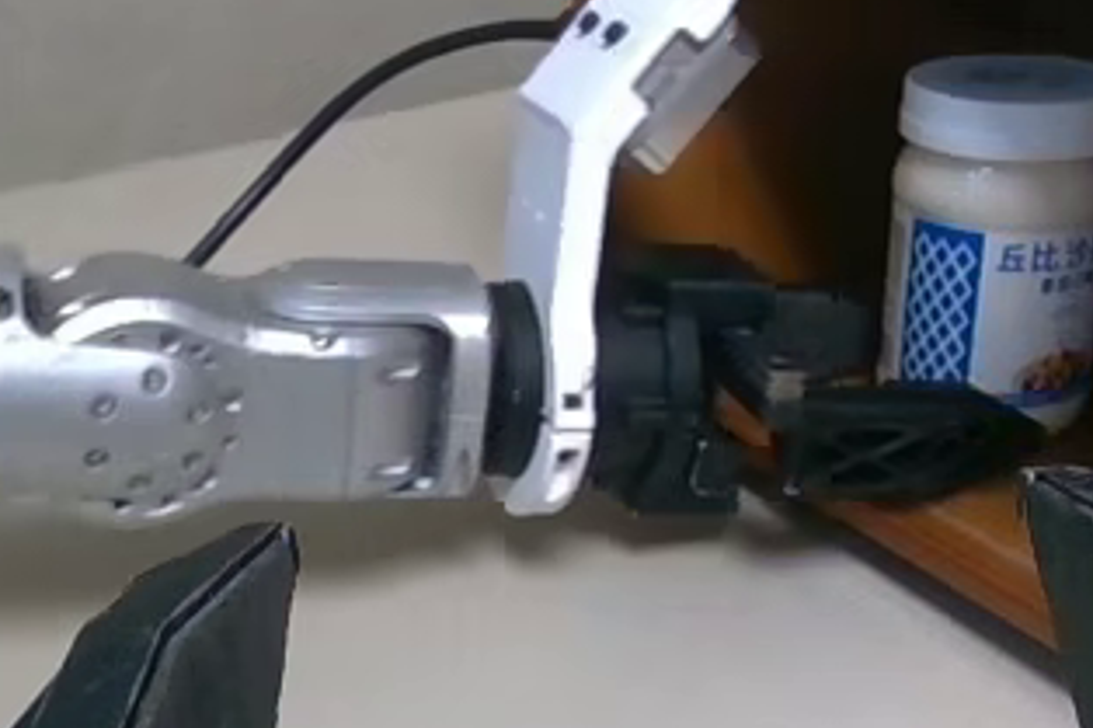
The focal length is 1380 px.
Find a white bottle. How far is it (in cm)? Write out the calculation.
Location: (1004, 182)
Opposite edges: (975, 383), (1024, 56)
Size in pixels = sqrt((1024 - 975)^2 + (383 - 56)^2) = 331 px
Physical size: about 7.5 cm
Distance = focal length * physical size / size in pixels = 1380 * 7.5 / 331 = 31.3 cm
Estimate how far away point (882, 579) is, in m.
0.328
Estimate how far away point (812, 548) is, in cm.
34.1
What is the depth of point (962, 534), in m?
0.300
